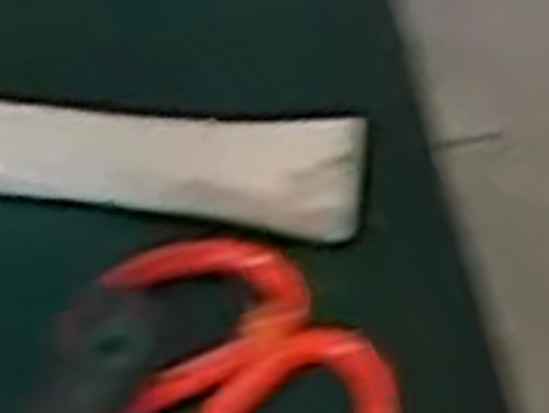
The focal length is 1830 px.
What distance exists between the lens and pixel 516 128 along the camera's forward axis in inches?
58.37

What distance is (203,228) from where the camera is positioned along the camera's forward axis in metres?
0.543

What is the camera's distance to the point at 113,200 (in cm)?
54.1

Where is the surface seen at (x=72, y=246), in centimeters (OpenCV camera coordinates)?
(-6.0, 1.2, 54.6)

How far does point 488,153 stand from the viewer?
4.820ft

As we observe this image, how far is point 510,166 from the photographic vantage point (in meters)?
1.478

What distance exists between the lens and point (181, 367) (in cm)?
51.0

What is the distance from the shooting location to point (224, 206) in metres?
0.537

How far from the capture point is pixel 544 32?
161.6cm

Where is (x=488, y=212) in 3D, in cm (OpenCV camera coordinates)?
(16.7, 0.5, 146.4)

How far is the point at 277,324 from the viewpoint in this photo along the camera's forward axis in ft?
1.717

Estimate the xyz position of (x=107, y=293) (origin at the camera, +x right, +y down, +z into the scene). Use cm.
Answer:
(-4.7, 2.4, 51.1)
